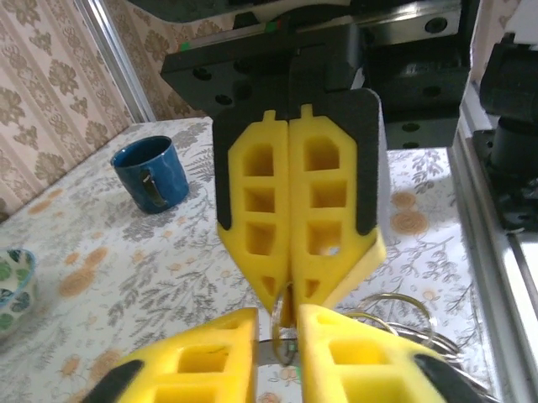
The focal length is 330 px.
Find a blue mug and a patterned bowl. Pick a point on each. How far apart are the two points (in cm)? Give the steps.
Blue mug: pixel (148, 168), depth: about 42.8 cm
Patterned bowl: pixel (18, 262), depth: about 38.6 cm
Offset in the image plane: about 18.3 cm
Depth offset = 42.8 - 38.6 = 4.2 cm
Distance = sqrt(offset in the image plane^2 + depth offset^2) = sqrt(18.3^2 + 4.2^2) = 18.8 cm
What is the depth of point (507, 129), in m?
0.346
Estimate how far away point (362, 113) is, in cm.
8.8
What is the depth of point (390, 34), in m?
0.099
